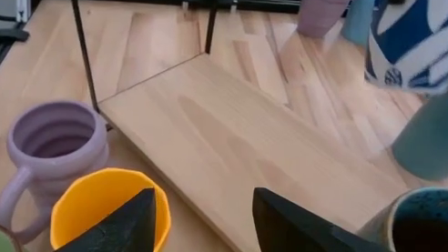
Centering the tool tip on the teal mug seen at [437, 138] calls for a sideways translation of 30 cm right.
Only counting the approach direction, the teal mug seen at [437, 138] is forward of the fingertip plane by 24 cm.
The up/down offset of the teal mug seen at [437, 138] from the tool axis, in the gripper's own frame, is 6 cm down.
